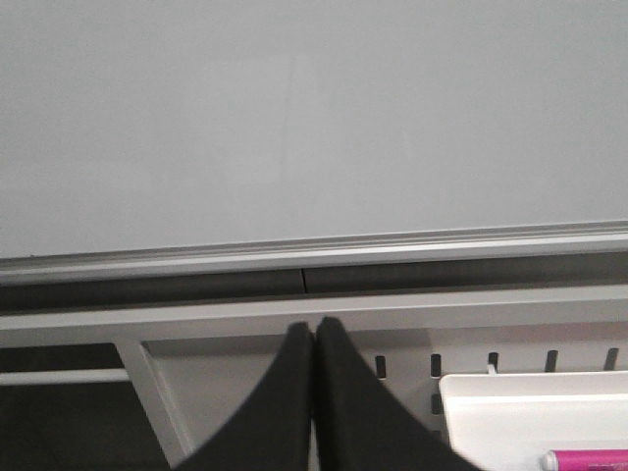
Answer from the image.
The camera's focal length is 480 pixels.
Estimate how far from the lens the spot at pixel (82, 166) is. (Unit: cm) Number only. 28.4
For this photo, is the spot at pixel (237, 384) or the spot at pixel (434, 99) closer to the camera? spot at pixel (434, 99)
I want to know how far the spot at pixel (480, 433) is from the camera. (Unit: cm) Number only. 35.0
Is the spot at pixel (24, 223) less than 20 centimeters out from the lens? No.
Distance of the spot at pixel (434, 64) from camera < 10 centimeters? No.
Camera distance of the spot at pixel (135, 171) in cm? Number only. 28.4
what is distance between the spot at pixel (237, 384) and the spot at pixel (82, 166)
(Unit: cm) Number only. 20.4
